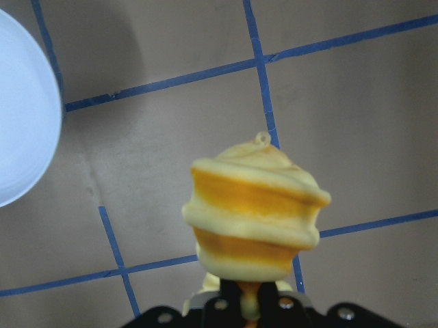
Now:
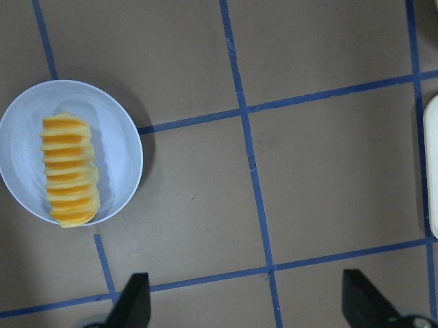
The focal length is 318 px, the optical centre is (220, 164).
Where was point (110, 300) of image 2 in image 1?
[120, 276]
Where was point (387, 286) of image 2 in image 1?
[423, 257]
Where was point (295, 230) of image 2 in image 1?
hidden
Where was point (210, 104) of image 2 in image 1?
[221, 55]
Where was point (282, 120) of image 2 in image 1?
[304, 70]
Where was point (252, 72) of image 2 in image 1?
[269, 13]
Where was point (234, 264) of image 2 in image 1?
hidden
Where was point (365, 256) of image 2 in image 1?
[399, 224]
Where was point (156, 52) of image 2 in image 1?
out of view
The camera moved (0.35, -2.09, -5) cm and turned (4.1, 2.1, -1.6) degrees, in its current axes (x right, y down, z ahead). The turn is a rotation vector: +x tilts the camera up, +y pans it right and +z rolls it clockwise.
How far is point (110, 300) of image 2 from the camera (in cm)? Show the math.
Match in image 1: (120, 276)
Lens distortion: small
With the camera's turn undone = (120, 276) rotated by (-4.1, -2.1, 1.6) degrees = (100, 301)
Shift in x = 100 − 110 = -10 px
Pixels from centre = 100 − 220 = -120 px
Depth = (focal length × move right − pixels from centre × move ahead) / shift = (318 × 0.35 − (-120) × (-5)) / (-10) = (111.3 − 600) / (-10) = -488.7 / (-10) = 48.9 cm
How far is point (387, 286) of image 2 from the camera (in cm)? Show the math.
Match in image 1: (423, 257)
Lens distortion: small
With the camera's turn undone = (423, 257) rotated by (-4.1, -2.1, 1.6) degrees = (409, 285)
Shift in x = 409 − 387 = 22 px
Pixels from centre = 409 − 220 = 189 px
Depth = (focal length × move right − pixels from centre × move ahead) / shift = (318 × 0.35 − 189 × (-5)) / 22 = (111.3 − (-945)) / 22 = 1056.3 / 22 = 48.0 cm
